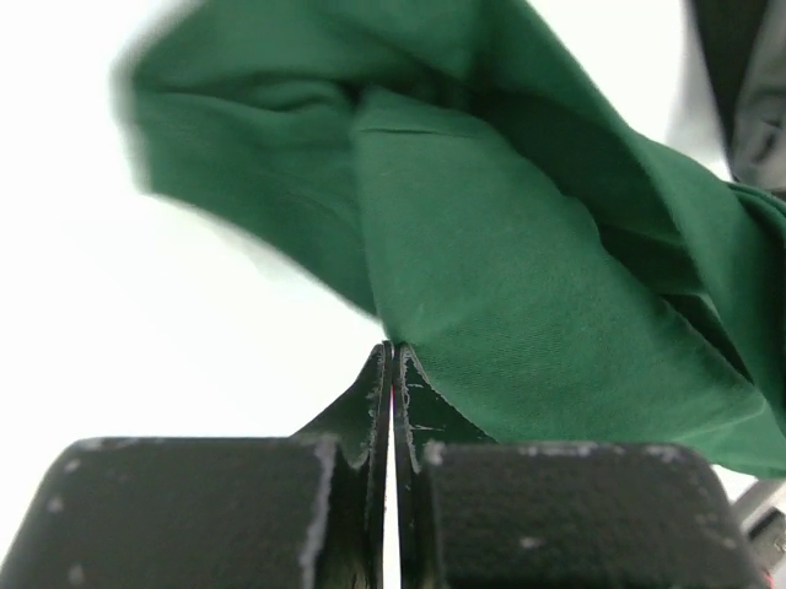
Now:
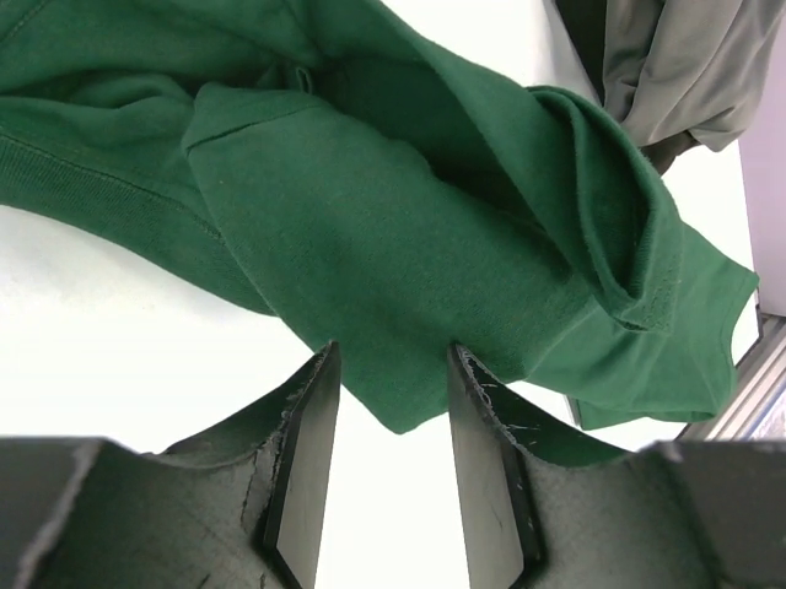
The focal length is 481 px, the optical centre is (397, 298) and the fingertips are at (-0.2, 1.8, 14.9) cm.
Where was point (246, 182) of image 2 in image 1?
[410, 184]
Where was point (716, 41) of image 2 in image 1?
out of view
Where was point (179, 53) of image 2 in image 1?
[349, 62]
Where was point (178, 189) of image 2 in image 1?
[335, 198]
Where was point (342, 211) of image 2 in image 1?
[505, 249]
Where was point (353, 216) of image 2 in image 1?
[515, 257]
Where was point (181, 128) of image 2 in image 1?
[342, 134]
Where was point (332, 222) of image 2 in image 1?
[489, 255]
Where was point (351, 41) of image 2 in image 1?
[531, 85]
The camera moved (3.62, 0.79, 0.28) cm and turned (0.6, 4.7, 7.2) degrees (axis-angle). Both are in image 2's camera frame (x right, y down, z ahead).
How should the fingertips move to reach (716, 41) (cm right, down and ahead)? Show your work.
In image 1: out of view, so can't triangulate
Depth by eye ≈ 26.3 cm
Right of the camera ≈ 17.7 cm
Down from the camera ≈ -14.2 cm
Offset = (right, down, depth) − fingertips = (17.7, -14.2, 26.3) − (-0.2, 1.8, 14.9) = (17.9, -16.0, 11.4) cm
Between the fingers? no
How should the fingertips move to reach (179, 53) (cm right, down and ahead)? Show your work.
In image 1: (349, 62)
Lens distortion: small
With the camera's turn undone = (349, 62) rotated by (-0.6, -4.7, -7.2) degrees = (280, 75)
Shift in x = 280 − 179 = 101 px
Pixels from centre = 280 − 397 = -117 px
Depth = (focal length × move right − pixels from centre × move ahead) ÷ shift = (481 × 3.62 − (-117) × 0.28) ÷ 101 = (1741.22 − (-32.76)) ÷ 101 = 1773.98 ÷ 101 = 17.6 cm
Right of the camera = (x − centre x) × depth ÷ focal length = (179 − 397) × 17.6 ÷ 481 = -8.0 cm
Down from the camera = (y − centre y) × depth ÷ focal length = (53 − 298) × 17.6 ÷ 481 = -9.0 cm
Offset = (right, down, depth) − fingertips = (-8.0, -9.0, 17.6) − (-0.2, 1.8, 14.9) = (-7.8, -10.8, 2.7) cm
Between the fingers? no
